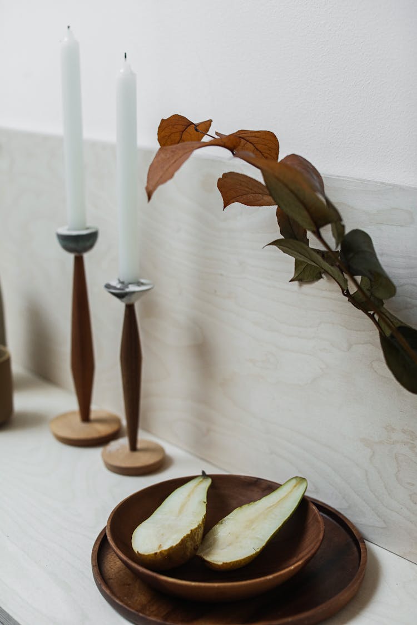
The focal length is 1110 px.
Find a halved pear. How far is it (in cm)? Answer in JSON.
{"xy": [251, 526], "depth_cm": 99.6}
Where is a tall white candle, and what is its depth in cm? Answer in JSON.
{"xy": [127, 173], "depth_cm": 112.4}
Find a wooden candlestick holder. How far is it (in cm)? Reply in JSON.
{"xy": [81, 356], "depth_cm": 127.1}
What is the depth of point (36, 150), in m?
1.360
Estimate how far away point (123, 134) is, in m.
1.107
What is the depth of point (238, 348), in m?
1.144
